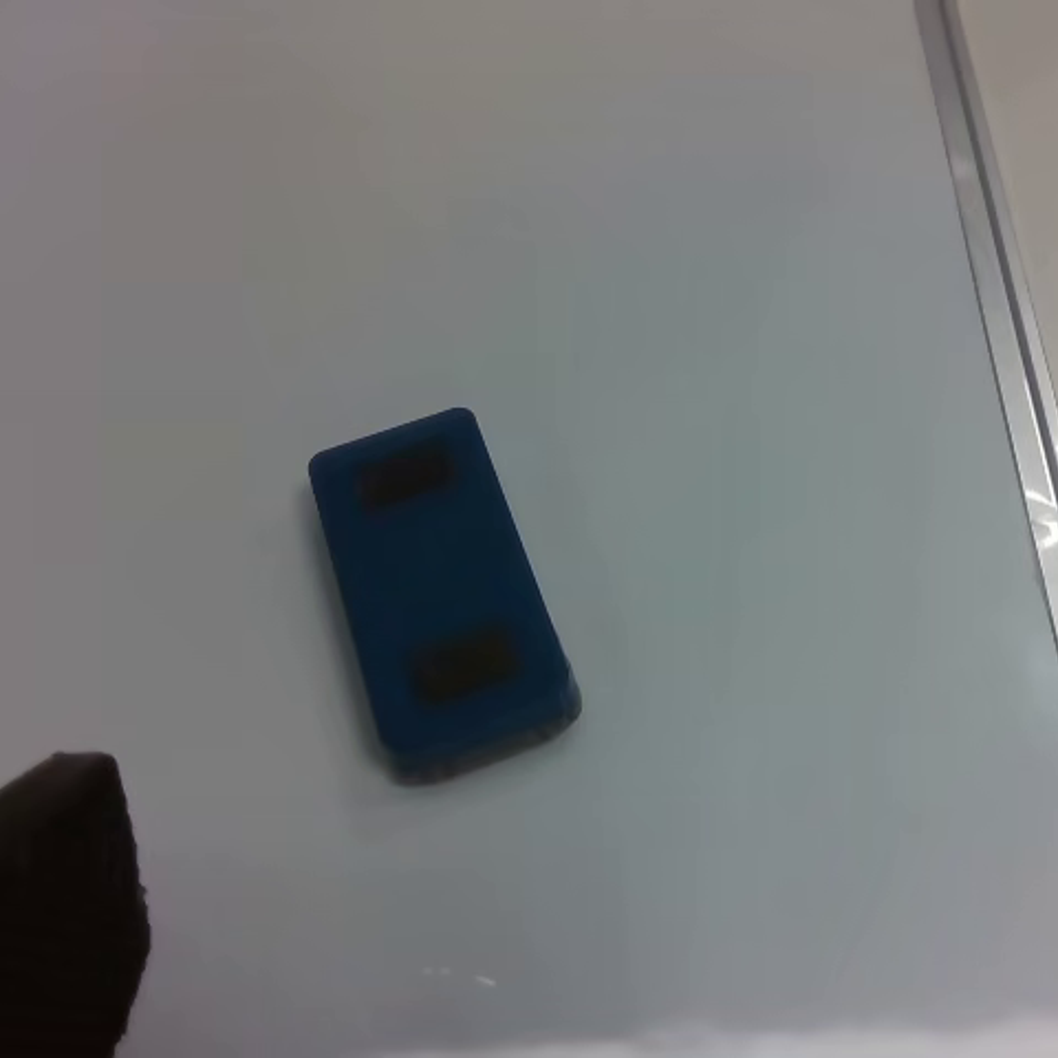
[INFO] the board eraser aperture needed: 5.5 cm
